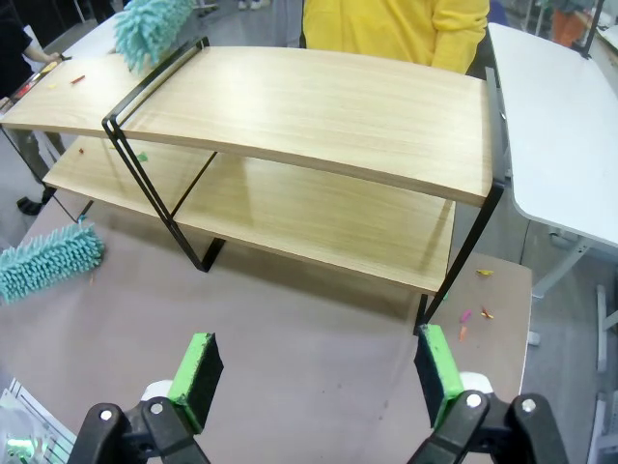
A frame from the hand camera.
depth of point (278,374)
[A] 0.17 m [B] 0.30 m [C] 0.53 m

[C] 0.53 m

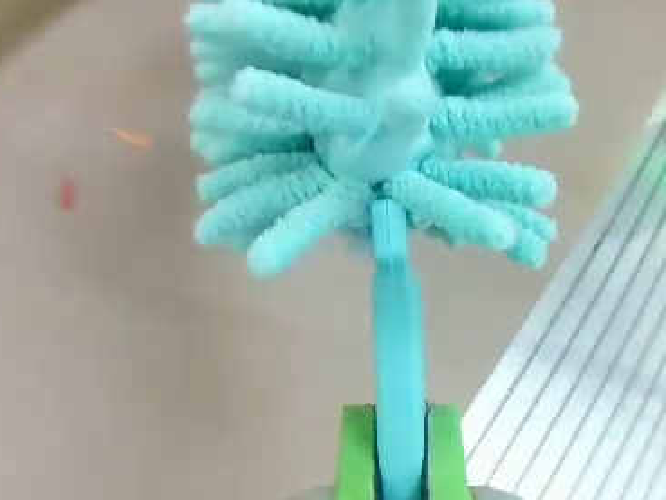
depth of point (585,293)
[A] 0.45 m [B] 0.68 m

[B] 0.68 m

